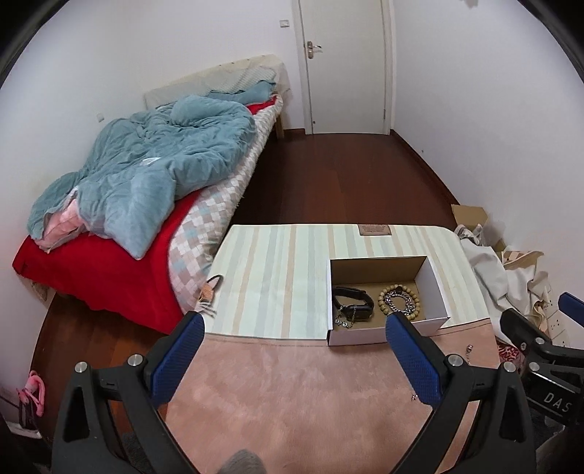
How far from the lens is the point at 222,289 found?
41.6 centimetres

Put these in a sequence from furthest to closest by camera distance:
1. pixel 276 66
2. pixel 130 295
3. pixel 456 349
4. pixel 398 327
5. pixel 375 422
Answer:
pixel 276 66 > pixel 130 295 > pixel 456 349 > pixel 375 422 > pixel 398 327

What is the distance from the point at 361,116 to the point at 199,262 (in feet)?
7.551

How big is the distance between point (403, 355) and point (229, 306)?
1.153 ft

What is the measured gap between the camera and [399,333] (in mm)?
93

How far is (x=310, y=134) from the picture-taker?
2202mm

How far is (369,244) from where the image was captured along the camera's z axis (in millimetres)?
459

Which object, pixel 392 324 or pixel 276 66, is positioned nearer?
pixel 392 324

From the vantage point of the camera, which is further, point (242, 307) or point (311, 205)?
point (311, 205)

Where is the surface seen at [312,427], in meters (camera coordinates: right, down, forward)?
(0.026, 0.252, 0.236)

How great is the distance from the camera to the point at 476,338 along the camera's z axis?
0.915 ft

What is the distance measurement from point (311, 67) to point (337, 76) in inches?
10.52

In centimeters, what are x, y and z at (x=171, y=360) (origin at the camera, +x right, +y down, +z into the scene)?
(-4.8, 4.4, 7.0)

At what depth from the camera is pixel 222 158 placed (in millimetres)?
661

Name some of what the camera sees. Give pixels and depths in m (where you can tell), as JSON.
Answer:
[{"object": "wooden bead bracelet", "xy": [399, 303]}, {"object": "small pink charm", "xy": [209, 292], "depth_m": 0.413}, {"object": "blue duvet", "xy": [153, 164], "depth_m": 0.482}, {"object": "black watch", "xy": [353, 303]}, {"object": "white cardboard box", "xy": [434, 295], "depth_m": 0.300}]

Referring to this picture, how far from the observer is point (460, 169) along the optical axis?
40.52 inches

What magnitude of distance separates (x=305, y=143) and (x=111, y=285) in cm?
200.4

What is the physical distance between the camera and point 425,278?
338 millimetres
